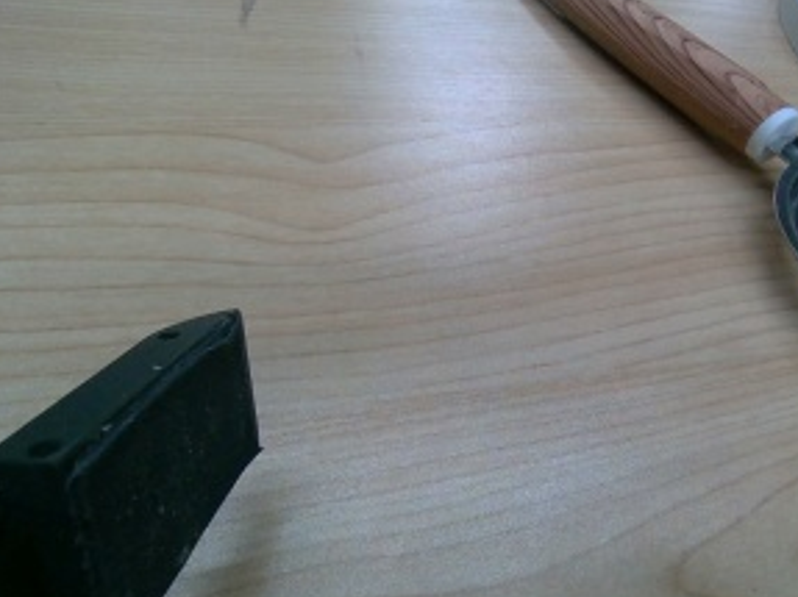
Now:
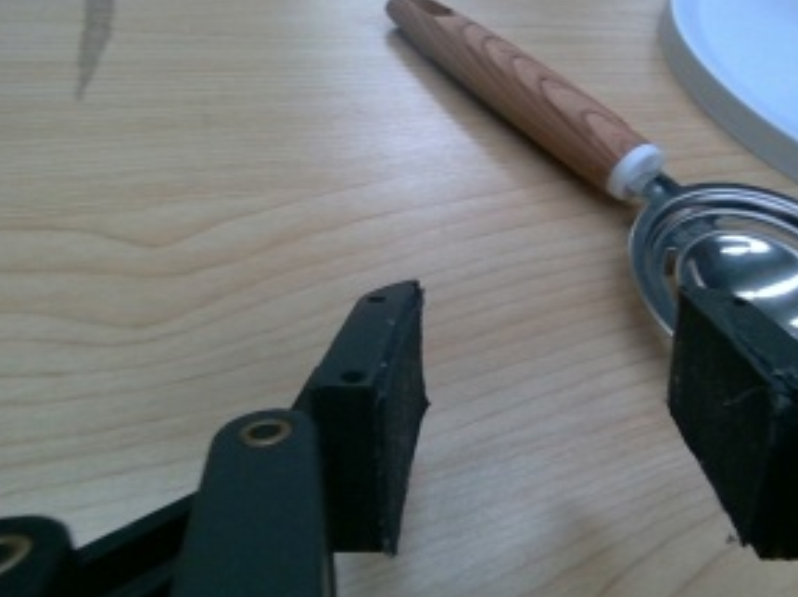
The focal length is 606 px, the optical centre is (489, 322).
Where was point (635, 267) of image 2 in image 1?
[783, 225]
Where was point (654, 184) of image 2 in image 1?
[793, 146]
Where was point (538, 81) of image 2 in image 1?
[680, 42]
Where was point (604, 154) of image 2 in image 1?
[748, 114]
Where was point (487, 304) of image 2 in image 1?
[632, 243]
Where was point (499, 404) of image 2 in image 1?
[648, 332]
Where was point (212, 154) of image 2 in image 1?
[368, 85]
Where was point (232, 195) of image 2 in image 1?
[389, 123]
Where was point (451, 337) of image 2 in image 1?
[601, 269]
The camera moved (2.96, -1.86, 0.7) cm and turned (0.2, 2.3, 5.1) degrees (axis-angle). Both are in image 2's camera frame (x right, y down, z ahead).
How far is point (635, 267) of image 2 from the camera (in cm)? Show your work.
Match in image 1: (783, 225)
Lens distortion: small
With the camera's turn undone = (783, 225) rotated by (-0.2, -2.3, -5.1) degrees = (744, 205)
Disparity in x = 744 - 635 = 109 px
Pixels from centre = 744 - 489 = 255 px
Depth = (focal length × move right - pixels from centre × move ahead) / disparity = (606 × 2.96 - 255 × 0.7) / 109 = (1793.76 - 178.5) / 109 = 1615.26 / 109 = 14.8 cm
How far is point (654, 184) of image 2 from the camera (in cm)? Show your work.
Match in image 1: (793, 146)
Lens distortion: small
With the camera's turn undone = (793, 146) rotated by (-0.2, -2.3, -5.1) degrees = (747, 127)
Disparity in x = 747 - 654 = 93 px
Pixels from centre = 747 - 489 = 258 px
Depth = (focal length × move right - pixels from centre × move ahead) / disparity = (606 × 2.96 - 258 × 0.7) / 93 = (1793.76 - 180.6) / 93 = 1613.16 / 93 = 17.3 cm
